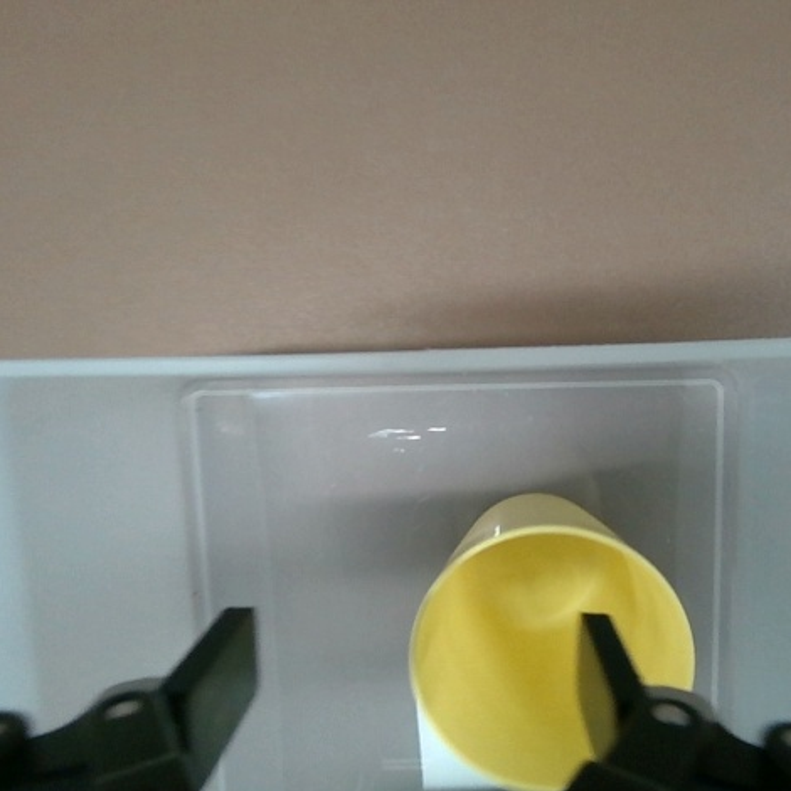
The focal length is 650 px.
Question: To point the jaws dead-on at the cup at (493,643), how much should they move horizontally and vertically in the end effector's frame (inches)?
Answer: 1 in right and 1 in down

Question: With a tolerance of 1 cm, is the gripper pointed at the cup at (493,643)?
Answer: no

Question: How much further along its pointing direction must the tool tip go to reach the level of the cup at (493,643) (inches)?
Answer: 3 in

